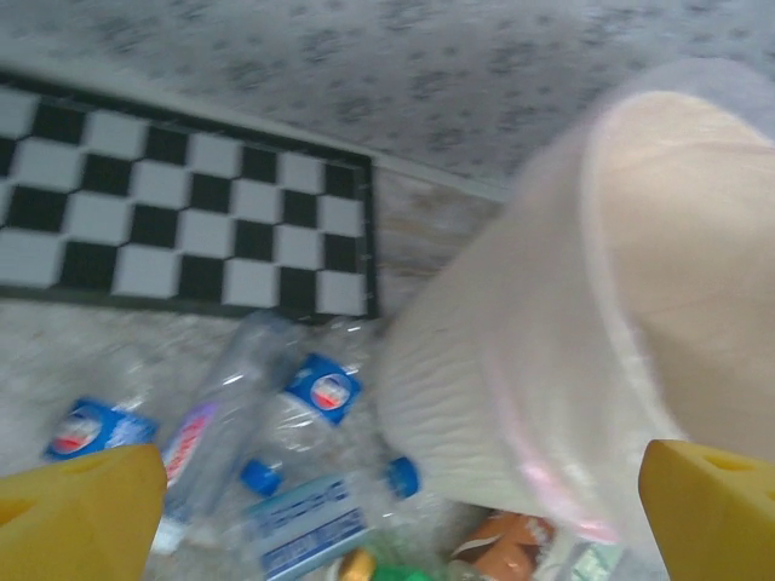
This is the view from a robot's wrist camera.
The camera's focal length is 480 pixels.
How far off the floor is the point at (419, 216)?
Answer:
Measured up from the floor, the point at (419, 216) is at 0.0in.
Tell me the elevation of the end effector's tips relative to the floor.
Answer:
To bring its tips level with the floor, the hand must descend 13.2in.
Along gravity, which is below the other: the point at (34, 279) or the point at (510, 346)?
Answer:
The one that's lower is the point at (34, 279).
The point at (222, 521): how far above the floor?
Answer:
Measured up from the floor, the point at (222, 521) is at 0.0in.
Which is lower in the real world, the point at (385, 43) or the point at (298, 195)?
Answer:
The one that's lower is the point at (298, 195).
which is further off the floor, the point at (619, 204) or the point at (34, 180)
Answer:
Of the point at (619, 204) and the point at (34, 180), the point at (619, 204) is higher.
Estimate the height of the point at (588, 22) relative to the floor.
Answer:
Measured up from the floor, the point at (588, 22) is at 9.0in.
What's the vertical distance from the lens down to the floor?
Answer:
The lens's height over the floor is 16.7in.
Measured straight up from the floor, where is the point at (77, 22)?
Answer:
The point at (77, 22) is 1.6in above the floor.
